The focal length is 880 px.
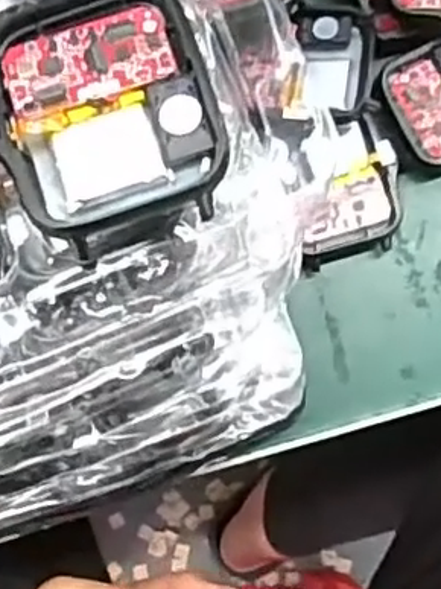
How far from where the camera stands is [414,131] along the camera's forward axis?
0.914 feet

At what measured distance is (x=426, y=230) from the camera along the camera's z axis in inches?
11.20

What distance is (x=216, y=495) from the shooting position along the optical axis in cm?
97.3

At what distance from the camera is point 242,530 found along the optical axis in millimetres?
878

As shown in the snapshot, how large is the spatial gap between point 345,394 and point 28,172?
0.149 metres

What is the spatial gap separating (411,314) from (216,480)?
72.8 centimetres

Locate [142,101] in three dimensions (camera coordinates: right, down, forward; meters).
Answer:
(-0.014, -0.035, 0.159)

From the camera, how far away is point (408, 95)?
28.1 centimetres

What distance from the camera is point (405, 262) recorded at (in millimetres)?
283

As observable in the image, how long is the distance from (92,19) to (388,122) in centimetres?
14.2

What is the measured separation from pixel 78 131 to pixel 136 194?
1.6 cm

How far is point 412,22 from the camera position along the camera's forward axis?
0.279 m

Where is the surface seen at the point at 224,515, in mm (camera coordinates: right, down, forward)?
(3, 240, 961)

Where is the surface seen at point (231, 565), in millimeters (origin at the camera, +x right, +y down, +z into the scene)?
(10, 270, 882)

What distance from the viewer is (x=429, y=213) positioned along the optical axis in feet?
0.935

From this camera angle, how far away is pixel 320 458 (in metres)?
0.786

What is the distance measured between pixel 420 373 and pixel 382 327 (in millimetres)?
18
